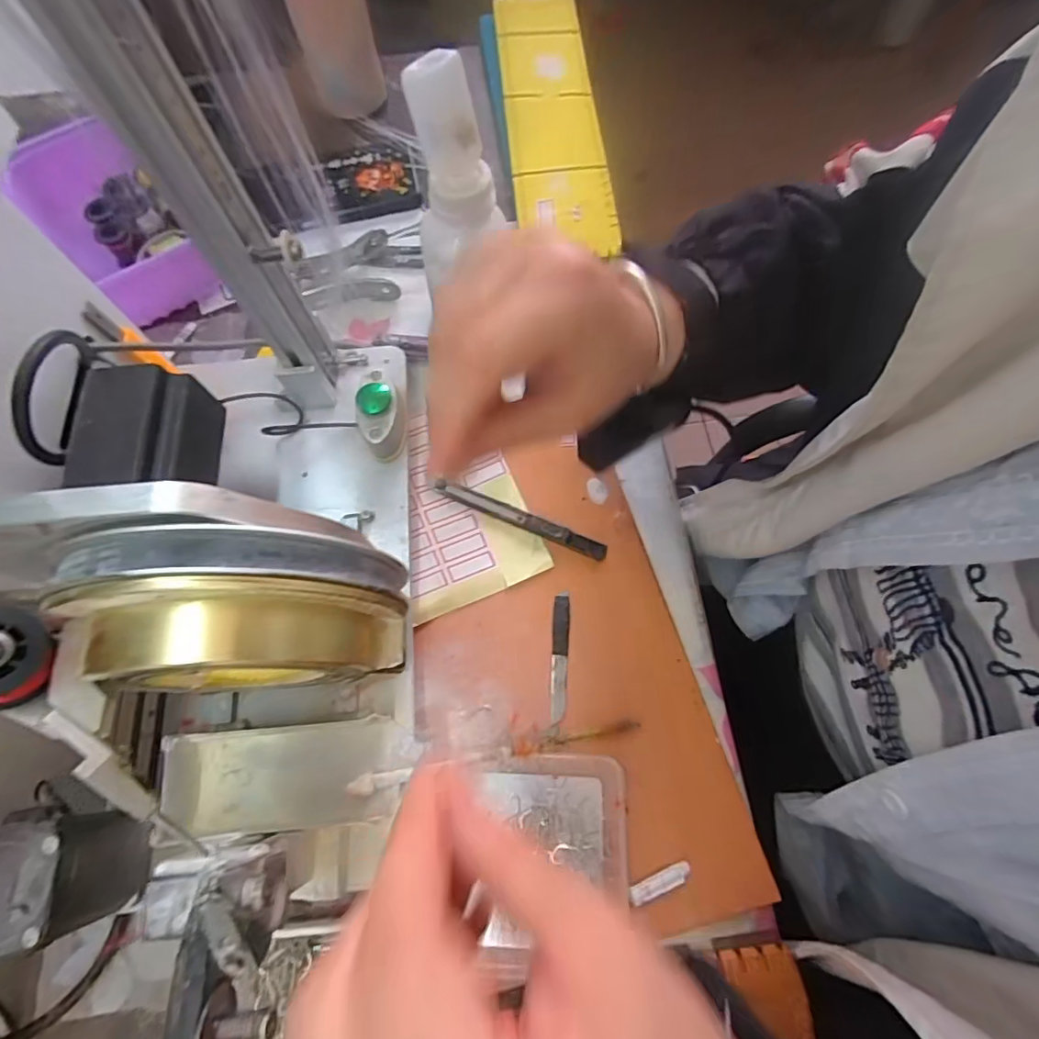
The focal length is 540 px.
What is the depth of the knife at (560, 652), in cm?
34.2
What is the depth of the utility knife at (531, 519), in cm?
36.9
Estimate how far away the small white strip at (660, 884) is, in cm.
29.4
